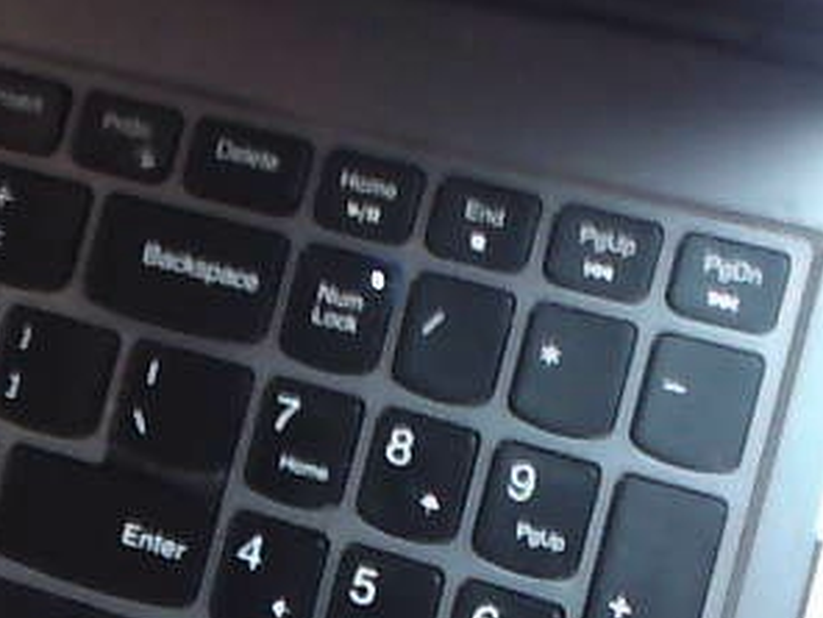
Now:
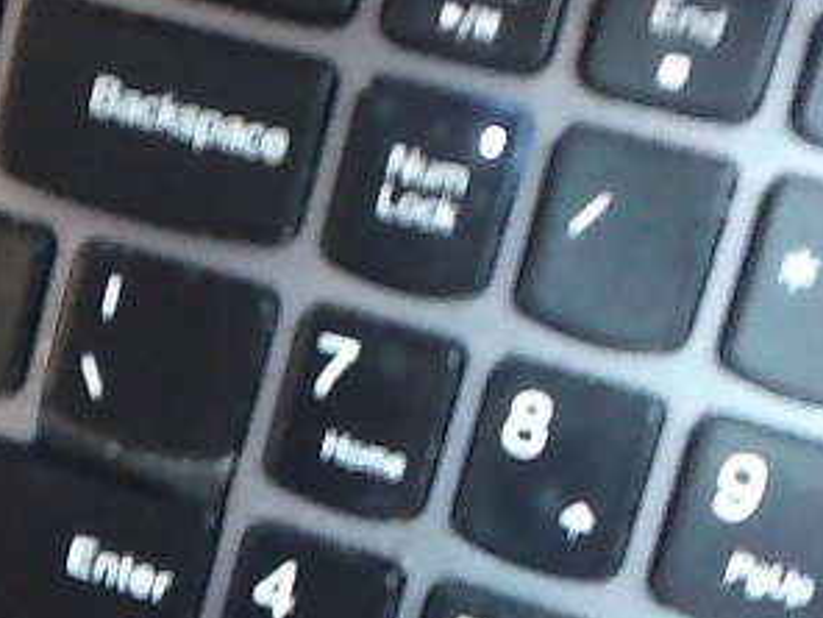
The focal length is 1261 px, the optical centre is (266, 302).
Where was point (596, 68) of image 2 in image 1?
[434, 240]
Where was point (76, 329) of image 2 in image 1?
[131, 393]
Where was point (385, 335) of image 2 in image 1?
[315, 395]
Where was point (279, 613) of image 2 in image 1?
[253, 565]
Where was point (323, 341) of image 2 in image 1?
[280, 398]
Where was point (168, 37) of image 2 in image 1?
[190, 220]
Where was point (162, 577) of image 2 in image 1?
[181, 545]
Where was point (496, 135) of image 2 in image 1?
[379, 277]
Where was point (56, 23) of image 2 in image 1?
[123, 212]
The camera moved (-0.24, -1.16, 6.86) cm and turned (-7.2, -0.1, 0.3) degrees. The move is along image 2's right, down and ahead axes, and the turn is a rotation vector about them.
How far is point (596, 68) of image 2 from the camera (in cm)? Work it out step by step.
Same point in image 1: (434, 240)
Lens distortion: small
Corrected for the turn = (434, 240) rotated by (7.2, 0.1, -0.3) degrees = (438, 78)
Parallax in x = 438 - 596 = -158 px
Pixels from centre = 438 - 266 = 172 px
Depth = (focal length * move right - pixels from centre * move ahead) / parallax = (1261 * (-0.24) - 172 * 6.86) / (-158) = (-302.64 - 1179.92) / (-158) = -1482.56 / (-158) = 9.4 cm
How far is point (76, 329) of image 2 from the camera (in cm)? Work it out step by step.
Same point in image 1: (131, 393)
Lens distortion: small
Corrected for the turn = (131, 393) rotated by (7.2, 0.1, -0.3) degrees = (133, 235)
Parallax in y = 235 - 329 = -94 px
Pixels from centre = 235 - 302 = -67 px
Depth = (focal length * move down - pixels from centre * move ahead) / parallax = (1261 * (-1.16) - (-67) * 6.86) / (-94) = (-1462.76 - (-459.62)) / (-94) = -1003.14 / (-94) = 10.7 cm
